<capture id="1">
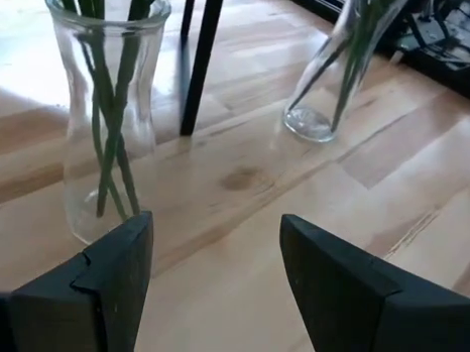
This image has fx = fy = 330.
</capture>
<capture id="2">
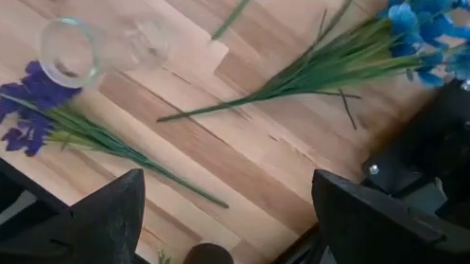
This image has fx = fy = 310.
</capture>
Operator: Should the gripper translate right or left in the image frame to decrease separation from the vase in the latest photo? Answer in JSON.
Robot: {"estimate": "left"}
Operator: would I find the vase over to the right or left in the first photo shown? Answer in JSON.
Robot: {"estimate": "right"}
